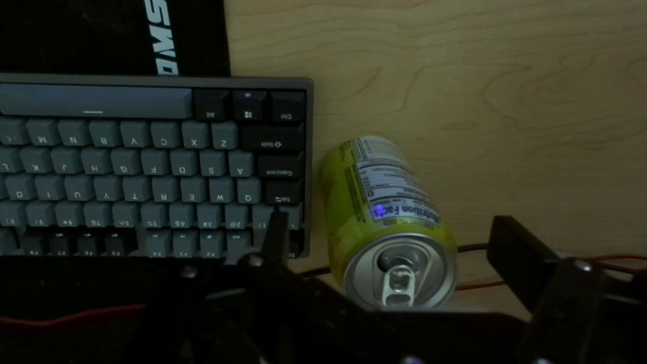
<question>what depth is the point at (137, 220) at
Answer in mm. No need to be exact. Digits only.</question>
<answer>269</answer>
<question>how far away is the point at (265, 97) from the camera in this shot
Answer in mm. No need to be exact. Digits only.</question>
<answer>242</answer>
<question>Give the pixel coordinates of the nutrition panel.</question>
<answer>(391, 187)</answer>
<question>Is there a silvery lid in view? Reply YES or NO.</question>
<answer>YES</answer>
<question>Give me the range from the camera to the keyboard @ (126, 167). Answer in mm. No need to be exact. Digits only.</question>
<answer>253</answer>
